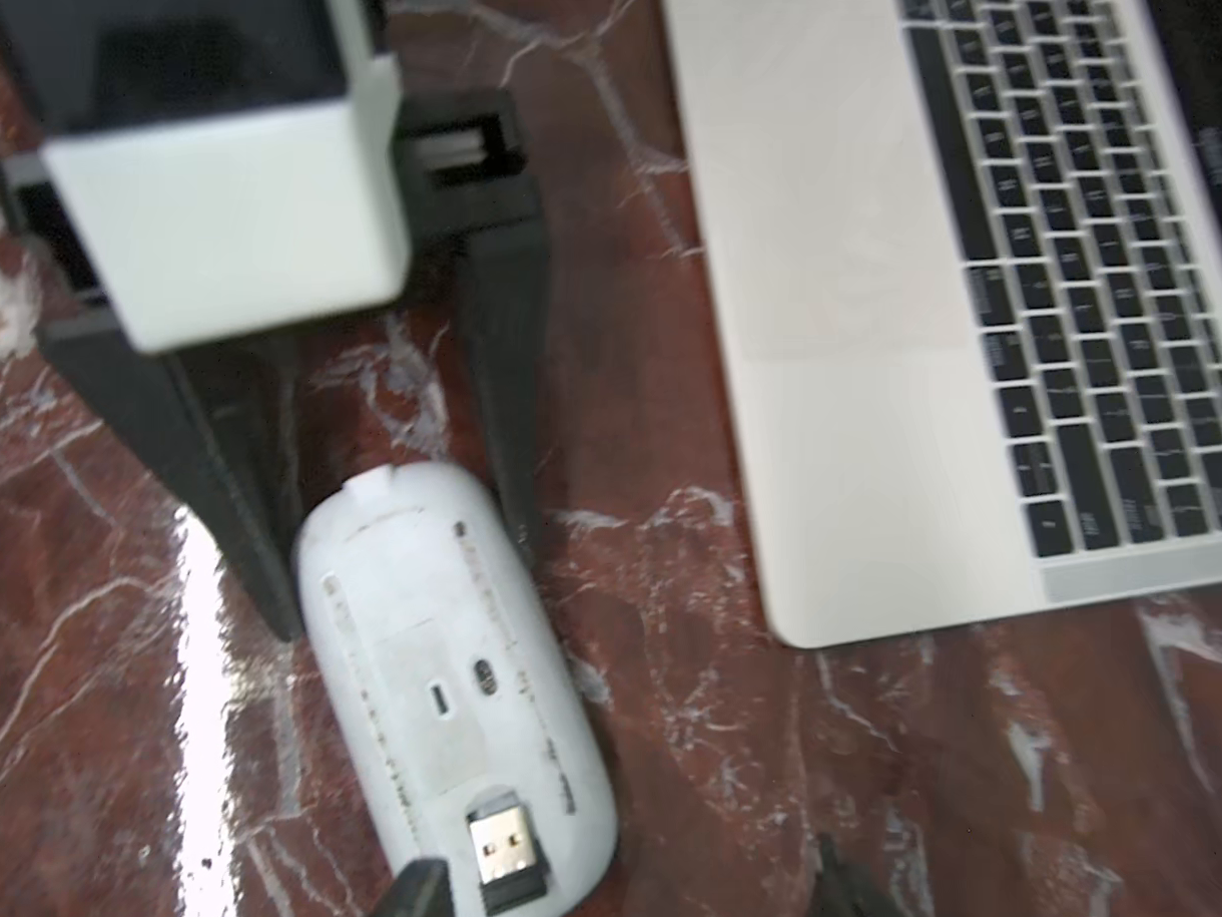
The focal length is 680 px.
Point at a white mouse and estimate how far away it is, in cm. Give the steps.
Position in the image: (449, 683)
Endpoints: (346, 742), (564, 662)
Size in pixels = √((564 − 346)² + (742 − 662)²) = 232 px
True size ≈ 5.4 cm
Distance from the camera = focal length × true size / size in pixels = 680 × 5.4 / 232 = 15.8 cm
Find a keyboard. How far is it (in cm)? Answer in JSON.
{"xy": [1130, 450], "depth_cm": 23.6}
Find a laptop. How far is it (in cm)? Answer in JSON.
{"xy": [1157, 199], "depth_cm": 26.3}
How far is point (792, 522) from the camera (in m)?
0.207
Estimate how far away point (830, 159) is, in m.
0.240
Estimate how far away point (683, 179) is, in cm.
23.6
